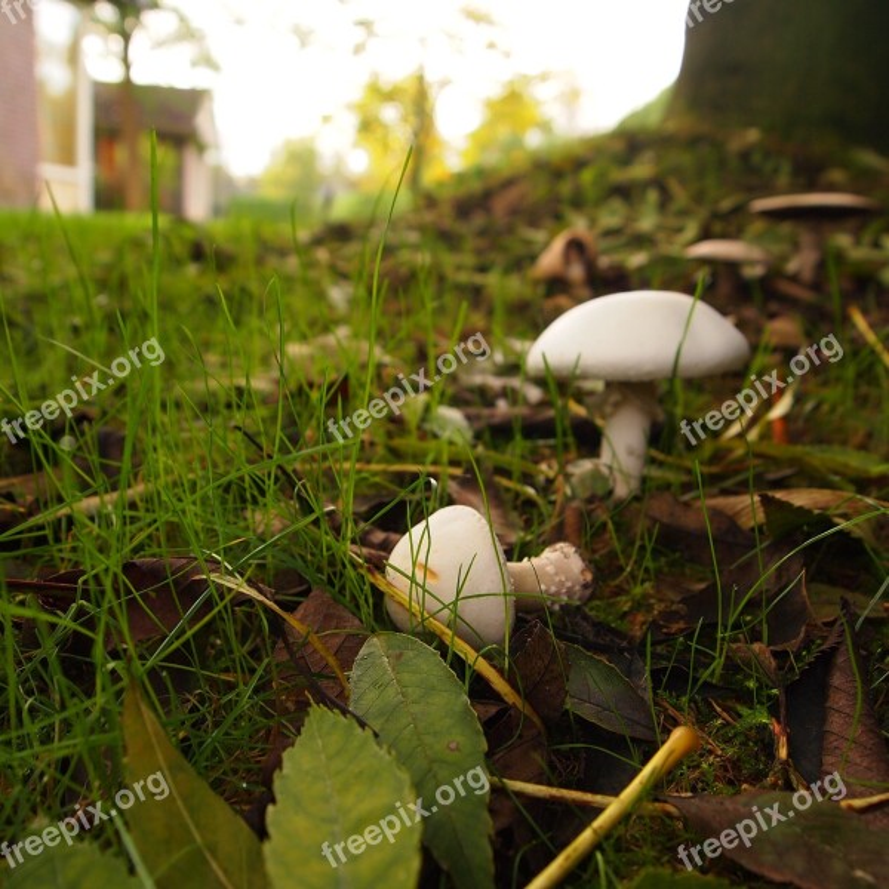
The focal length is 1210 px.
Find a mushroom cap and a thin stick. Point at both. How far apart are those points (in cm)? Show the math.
Mushroom cap: pixel (639, 338), depth: about 40.1 cm
Thin stick: pixel (578, 797), depth: about 30.7 cm
Difference across the image: about 12.9 cm
Depth difference = 40.1 - 30.7 = 9.4 cm
Distance = sqrt(difference across the image^2 + depth difference^2) = sqrt(12.9^2 + 9.4^2) = 16.0 cm
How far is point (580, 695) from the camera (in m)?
0.326
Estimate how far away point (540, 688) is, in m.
0.325
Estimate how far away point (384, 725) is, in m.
0.311
